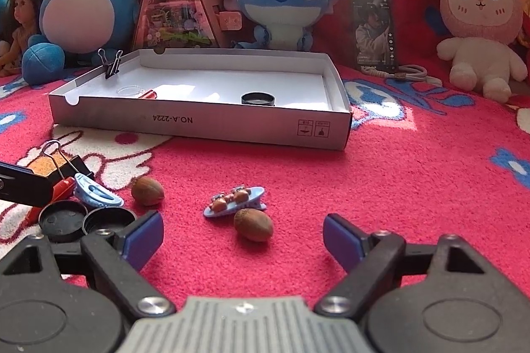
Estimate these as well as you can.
Operator: The black round lid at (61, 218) stays where it is. Does the phone need to be moved left or right to reach it?
Robot: Left.
Operator: Answer up or down. In the frame, which way is the black round lid from the phone?
Robot: Down.
Operator: Would a person carrying the brown nut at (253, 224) over to the phone have to move it toward the right or the left side of the photo?
Robot: Right.
Operator: Taking the black round lid as the reference, is the phone closer or farther from the camera's point of view?
Robot: Farther.
Operator: is the brown nut closer to the camera than the phone or farther? one word please
Robot: Closer.
Operator: Is the brown nut thinner than 5 centimetres across? Reply YES or NO.
Robot: YES.
